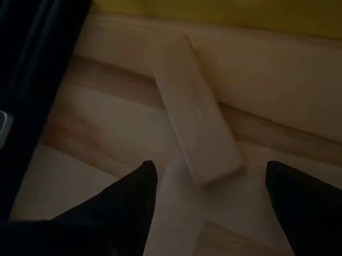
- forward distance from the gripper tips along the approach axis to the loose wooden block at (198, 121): 1.0 centimetres
